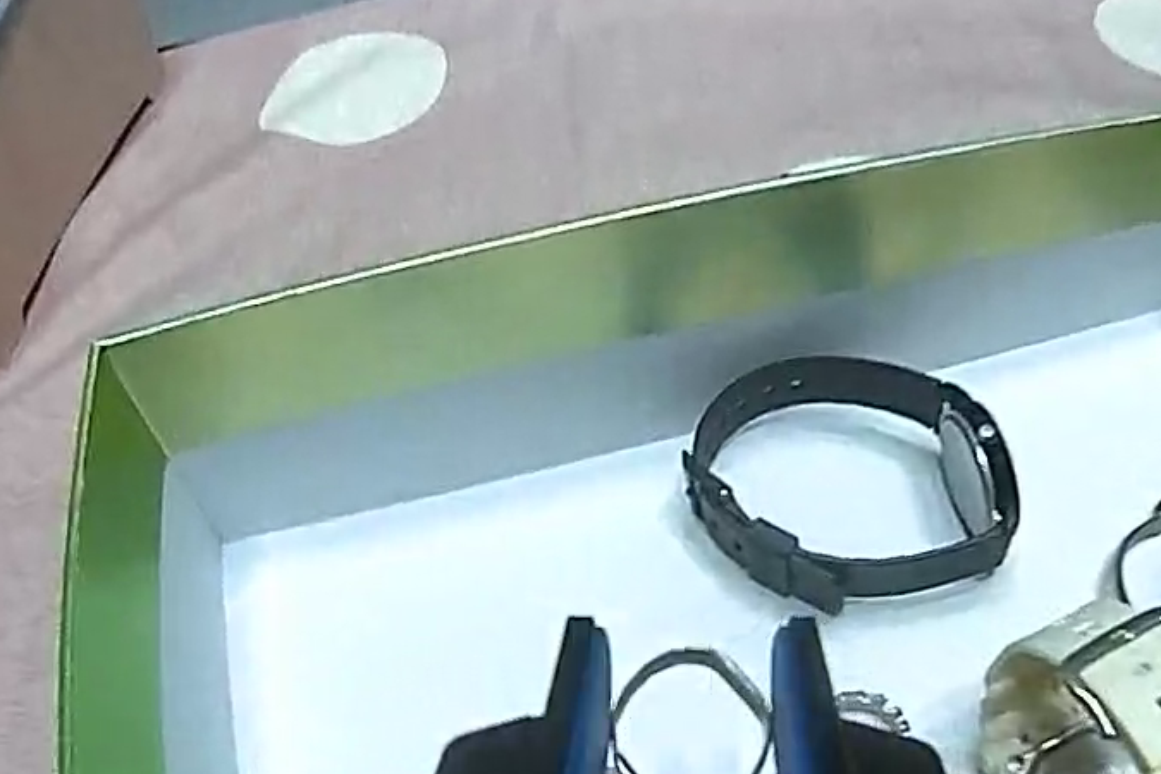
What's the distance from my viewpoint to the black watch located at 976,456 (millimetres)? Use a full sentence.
Relative to the camera, the black watch located at 976,456 sits at a depth of 218 millimetres.
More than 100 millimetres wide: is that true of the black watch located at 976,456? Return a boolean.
False
